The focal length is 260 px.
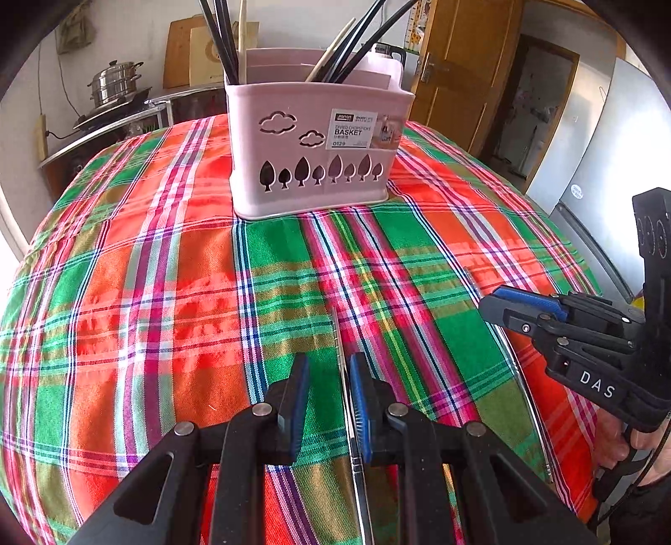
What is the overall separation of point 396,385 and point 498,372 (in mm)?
76

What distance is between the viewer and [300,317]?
5.80 inches

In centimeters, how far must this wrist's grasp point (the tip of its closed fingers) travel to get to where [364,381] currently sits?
3.8

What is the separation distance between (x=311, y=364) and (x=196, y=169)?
255 mm

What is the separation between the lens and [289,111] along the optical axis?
0.141m

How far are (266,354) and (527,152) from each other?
170.79 inches

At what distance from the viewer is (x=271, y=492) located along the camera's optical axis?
0.089 metres

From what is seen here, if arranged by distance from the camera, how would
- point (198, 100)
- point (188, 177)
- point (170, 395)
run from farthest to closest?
point (198, 100) > point (188, 177) > point (170, 395)

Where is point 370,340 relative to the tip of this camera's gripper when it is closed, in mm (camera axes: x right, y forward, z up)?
(22, 14, 8)

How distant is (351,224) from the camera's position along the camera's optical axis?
0.201m

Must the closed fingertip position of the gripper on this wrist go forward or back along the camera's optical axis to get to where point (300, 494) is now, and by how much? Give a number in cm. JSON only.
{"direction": "back", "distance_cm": 4.0}

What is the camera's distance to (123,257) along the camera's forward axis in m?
0.152

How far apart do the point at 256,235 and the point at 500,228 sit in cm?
25.9

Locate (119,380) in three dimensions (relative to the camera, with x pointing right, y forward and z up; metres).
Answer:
(-0.122, 0.103, -0.049)

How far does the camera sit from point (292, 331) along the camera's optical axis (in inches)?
5.57

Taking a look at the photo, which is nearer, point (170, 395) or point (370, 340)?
point (170, 395)

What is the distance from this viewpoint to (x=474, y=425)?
0.065 metres

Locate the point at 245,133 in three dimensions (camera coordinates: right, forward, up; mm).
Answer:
(-59, 143, 109)

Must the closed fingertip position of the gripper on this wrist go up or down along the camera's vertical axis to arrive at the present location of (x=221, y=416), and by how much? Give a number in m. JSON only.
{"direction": "down", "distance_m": 0.025}

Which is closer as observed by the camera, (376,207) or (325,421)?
(325,421)

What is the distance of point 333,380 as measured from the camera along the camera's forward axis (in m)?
0.127

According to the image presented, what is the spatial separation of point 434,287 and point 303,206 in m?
0.124

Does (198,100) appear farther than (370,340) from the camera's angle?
Yes

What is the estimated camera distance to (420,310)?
0.162m

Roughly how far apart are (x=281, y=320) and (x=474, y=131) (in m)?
1.902

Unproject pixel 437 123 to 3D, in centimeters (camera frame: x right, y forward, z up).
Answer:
(60.7, 116.1, 98.7)

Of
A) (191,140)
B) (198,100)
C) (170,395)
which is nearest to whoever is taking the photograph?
(170,395)
